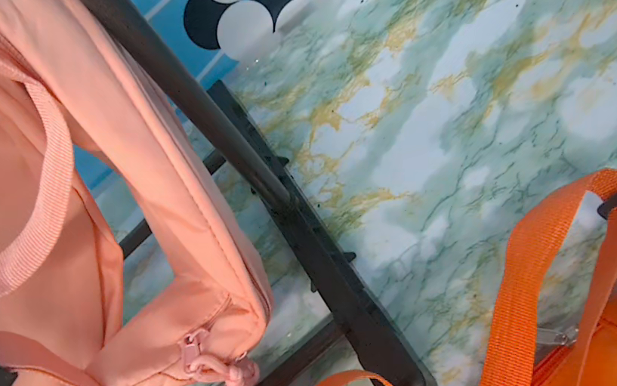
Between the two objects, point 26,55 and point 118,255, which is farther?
point 118,255

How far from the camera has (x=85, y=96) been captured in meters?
0.219

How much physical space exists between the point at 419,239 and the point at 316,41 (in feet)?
0.686

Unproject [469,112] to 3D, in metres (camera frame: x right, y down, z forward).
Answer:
(0.109, -0.048, 0.363)

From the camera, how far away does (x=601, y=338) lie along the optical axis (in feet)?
0.770

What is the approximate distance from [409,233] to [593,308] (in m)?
0.124

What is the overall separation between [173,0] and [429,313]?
346mm

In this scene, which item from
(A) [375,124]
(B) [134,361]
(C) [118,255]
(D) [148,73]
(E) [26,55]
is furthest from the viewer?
(A) [375,124]

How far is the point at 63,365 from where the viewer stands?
0.248 metres

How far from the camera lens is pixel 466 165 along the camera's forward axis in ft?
1.133

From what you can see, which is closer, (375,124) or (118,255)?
(118,255)

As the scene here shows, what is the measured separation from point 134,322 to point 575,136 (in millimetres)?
285

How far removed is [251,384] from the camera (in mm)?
305

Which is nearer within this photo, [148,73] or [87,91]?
[87,91]

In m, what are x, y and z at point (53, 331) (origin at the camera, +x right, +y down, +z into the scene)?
(-0.145, 0.074, 0.274)

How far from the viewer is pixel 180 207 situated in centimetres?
24.9

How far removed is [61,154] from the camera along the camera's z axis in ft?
0.720

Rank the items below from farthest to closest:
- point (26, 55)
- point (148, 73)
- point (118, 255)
point (118, 255) → point (148, 73) → point (26, 55)

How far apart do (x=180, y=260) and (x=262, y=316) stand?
0.177ft

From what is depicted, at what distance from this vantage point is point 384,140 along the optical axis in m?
0.381

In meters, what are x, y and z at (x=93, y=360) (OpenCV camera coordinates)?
(-0.126, 0.092, 0.280)

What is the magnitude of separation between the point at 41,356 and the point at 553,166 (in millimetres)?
305

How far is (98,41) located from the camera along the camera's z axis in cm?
22.1
